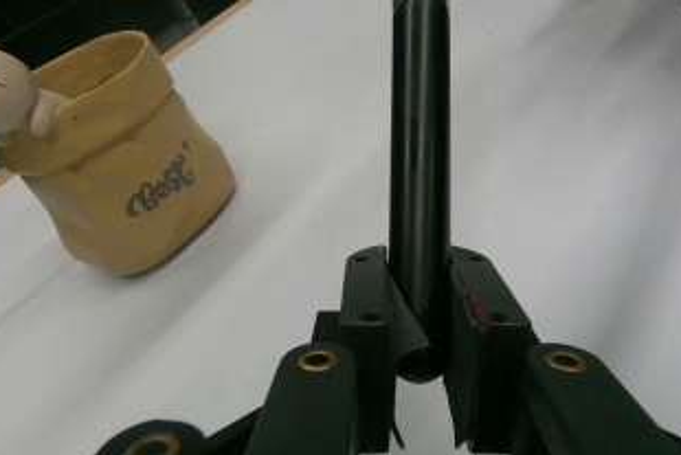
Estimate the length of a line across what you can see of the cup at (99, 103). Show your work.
Actual size ≈ 7.5 cm
Endpoints: (29, 187), (151, 43)
Apparent size = √((151 - 29)² + (187 - 43)²) = 189 px
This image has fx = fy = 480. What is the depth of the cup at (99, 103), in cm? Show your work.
Depth = focal length × actual size / apparent size = 480 × 7.5 / 189 = 19.0 cm
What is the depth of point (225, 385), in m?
0.165
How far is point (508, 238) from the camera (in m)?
0.171
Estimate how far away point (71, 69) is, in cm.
21.6
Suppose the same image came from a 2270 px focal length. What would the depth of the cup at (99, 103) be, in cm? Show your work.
Depth = focal length × actual size / apparent size = 2270 × 7.5 / 189 = 90.1 cm
